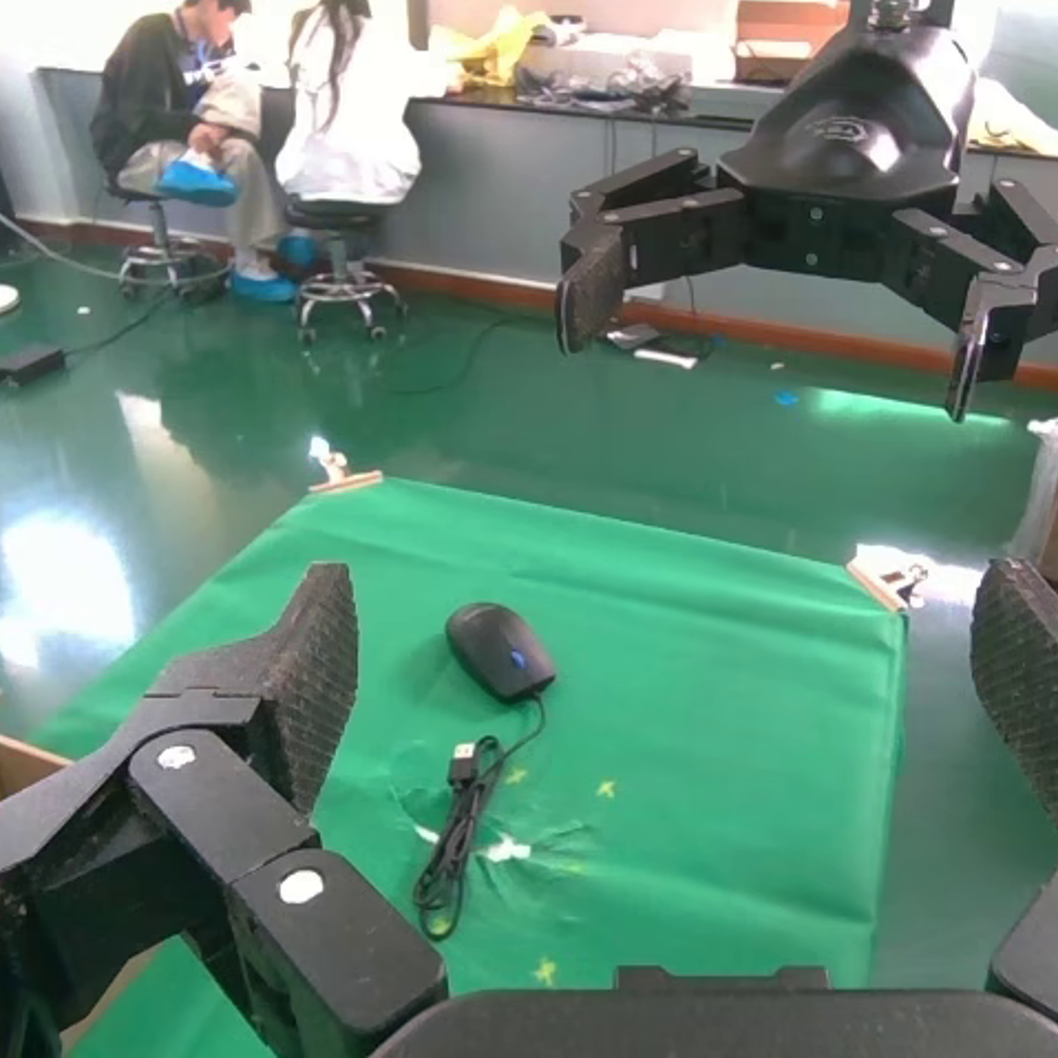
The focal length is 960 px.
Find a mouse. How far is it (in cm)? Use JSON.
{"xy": [498, 648], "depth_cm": 73.2}
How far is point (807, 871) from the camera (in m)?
0.614
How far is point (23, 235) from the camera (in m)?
4.035
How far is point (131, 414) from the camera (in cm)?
280.9
